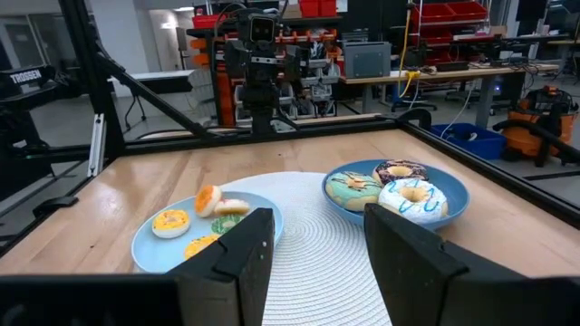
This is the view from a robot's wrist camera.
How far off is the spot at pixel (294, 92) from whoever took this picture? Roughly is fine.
95 inches
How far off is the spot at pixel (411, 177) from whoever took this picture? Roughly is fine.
17 inches
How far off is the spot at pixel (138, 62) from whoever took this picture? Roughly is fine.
181 inches
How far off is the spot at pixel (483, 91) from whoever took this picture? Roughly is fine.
104 inches
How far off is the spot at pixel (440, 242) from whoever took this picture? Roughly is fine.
3 inches
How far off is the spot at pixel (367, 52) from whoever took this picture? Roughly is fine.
87 inches
